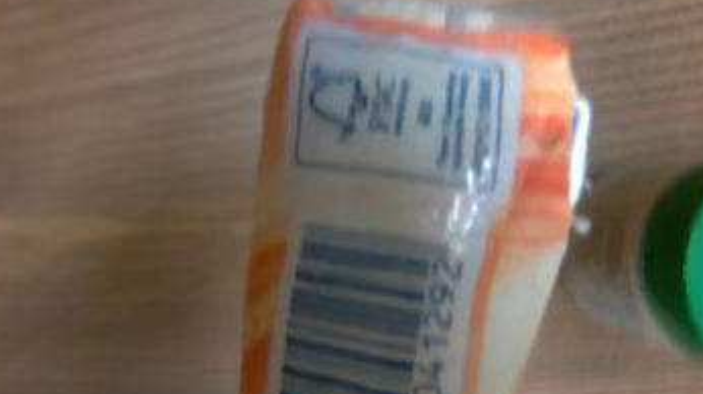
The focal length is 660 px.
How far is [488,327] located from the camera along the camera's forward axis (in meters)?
0.060

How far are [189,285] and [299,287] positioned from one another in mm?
201

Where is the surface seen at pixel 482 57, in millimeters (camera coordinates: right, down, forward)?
(12, -13, 61)

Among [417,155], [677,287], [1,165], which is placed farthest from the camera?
[1,165]

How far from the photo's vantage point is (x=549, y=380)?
0.270 metres

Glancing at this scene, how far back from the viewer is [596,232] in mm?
239

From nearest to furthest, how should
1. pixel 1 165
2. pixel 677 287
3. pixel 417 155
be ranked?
1. pixel 417 155
2. pixel 677 287
3. pixel 1 165

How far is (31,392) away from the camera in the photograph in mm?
244

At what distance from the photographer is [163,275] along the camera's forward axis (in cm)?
25.0

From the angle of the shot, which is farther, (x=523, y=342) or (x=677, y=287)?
(x=677, y=287)

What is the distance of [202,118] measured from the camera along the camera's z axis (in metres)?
0.252

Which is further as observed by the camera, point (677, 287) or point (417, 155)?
point (677, 287)

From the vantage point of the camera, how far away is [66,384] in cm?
24.6

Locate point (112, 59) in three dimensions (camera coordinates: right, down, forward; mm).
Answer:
(-90, -52, 248)

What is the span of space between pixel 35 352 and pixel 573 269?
0.208 metres

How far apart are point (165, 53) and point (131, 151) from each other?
0.129ft

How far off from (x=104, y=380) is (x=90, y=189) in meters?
0.073

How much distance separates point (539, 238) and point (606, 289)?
0.188 m

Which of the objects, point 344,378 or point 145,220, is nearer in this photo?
point 344,378

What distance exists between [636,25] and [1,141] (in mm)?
255

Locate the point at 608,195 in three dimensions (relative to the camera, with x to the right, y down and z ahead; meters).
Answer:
(0.094, 0.000, 0.243)

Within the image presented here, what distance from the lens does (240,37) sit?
10.00 inches

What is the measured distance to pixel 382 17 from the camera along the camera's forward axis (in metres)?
0.061
